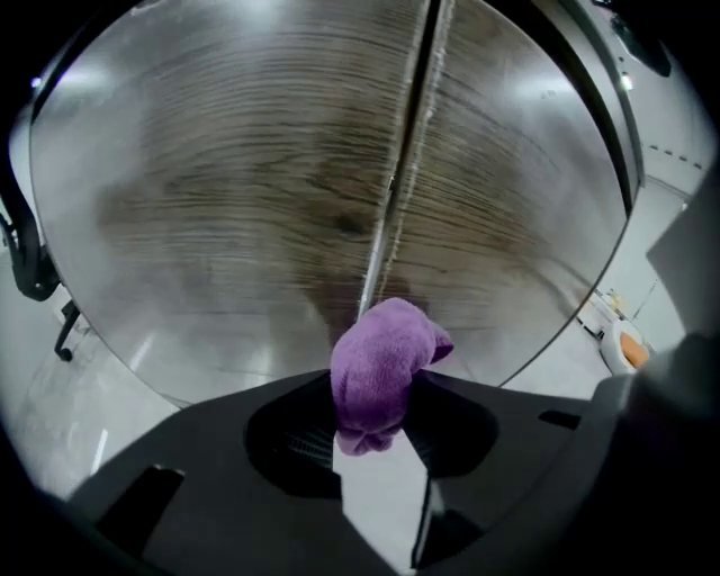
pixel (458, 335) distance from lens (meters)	0.133
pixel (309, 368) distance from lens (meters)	0.131
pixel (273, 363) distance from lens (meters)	0.123
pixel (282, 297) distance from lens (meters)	0.089
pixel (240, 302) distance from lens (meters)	0.087
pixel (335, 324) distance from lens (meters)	0.105
